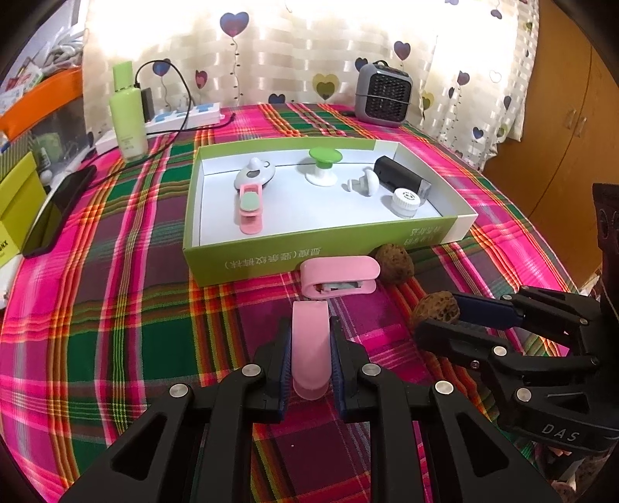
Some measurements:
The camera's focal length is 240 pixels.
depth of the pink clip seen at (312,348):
0.101 m.
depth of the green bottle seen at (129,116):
0.202 m.
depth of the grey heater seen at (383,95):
0.360 m.
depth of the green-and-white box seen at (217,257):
0.127 m.
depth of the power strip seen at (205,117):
0.324 m.
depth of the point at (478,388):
0.114 m.
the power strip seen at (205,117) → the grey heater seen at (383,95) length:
0.331 m.
